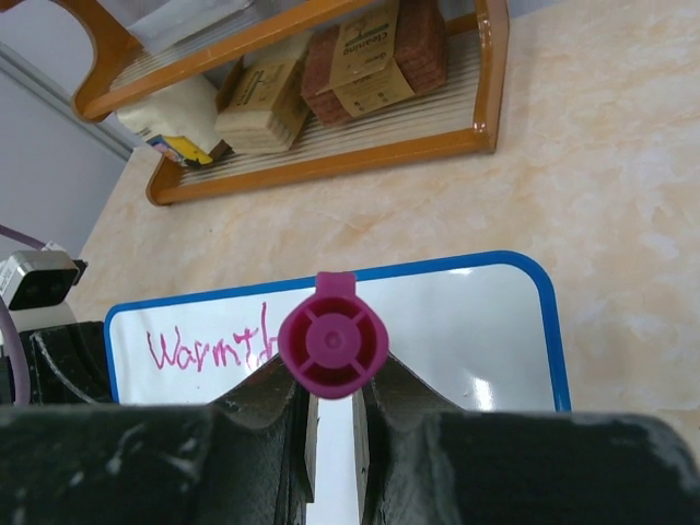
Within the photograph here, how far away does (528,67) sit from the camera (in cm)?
41.3

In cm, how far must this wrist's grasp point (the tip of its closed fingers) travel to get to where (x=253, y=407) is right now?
7.6

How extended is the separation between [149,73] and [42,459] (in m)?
0.530

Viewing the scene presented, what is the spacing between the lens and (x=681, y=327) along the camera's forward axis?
0.254 meters

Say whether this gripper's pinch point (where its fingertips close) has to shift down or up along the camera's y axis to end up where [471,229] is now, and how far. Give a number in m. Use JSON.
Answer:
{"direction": "up", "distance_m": 0.051}

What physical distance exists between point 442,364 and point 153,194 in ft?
1.822

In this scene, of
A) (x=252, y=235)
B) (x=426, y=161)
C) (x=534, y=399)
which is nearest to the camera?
(x=534, y=399)

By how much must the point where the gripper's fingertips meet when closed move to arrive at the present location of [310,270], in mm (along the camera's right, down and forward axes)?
(-36, -16, 284)

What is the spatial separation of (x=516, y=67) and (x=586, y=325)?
0.899 feet

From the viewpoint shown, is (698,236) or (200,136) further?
(200,136)

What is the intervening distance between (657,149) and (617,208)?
56 mm

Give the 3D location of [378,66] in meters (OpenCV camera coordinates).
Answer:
(0.028, -0.190, 0.404)

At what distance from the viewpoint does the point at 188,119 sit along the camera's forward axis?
0.542m

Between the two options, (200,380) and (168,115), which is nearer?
(200,380)

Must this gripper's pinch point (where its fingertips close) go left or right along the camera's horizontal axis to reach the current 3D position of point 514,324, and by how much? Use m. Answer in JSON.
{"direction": "right", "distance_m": 0.073}

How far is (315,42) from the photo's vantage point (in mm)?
490

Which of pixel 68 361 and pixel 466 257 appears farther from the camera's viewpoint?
pixel 68 361

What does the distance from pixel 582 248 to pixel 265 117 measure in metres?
0.355

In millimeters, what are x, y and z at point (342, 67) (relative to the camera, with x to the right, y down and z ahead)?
(-7, -205, 440)

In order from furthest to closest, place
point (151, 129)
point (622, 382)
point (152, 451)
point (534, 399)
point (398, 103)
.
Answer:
point (151, 129) → point (398, 103) → point (622, 382) → point (534, 399) → point (152, 451)

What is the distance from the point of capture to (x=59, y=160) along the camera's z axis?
2.495 feet

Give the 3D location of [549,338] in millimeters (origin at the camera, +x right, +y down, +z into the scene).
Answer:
(82, 30, 175)

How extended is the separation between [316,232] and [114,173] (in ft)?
1.967

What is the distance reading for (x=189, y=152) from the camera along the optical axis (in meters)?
0.577

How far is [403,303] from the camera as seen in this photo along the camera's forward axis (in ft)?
0.669

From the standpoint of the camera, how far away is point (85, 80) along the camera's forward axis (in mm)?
544

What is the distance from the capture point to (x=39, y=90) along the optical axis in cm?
72.3
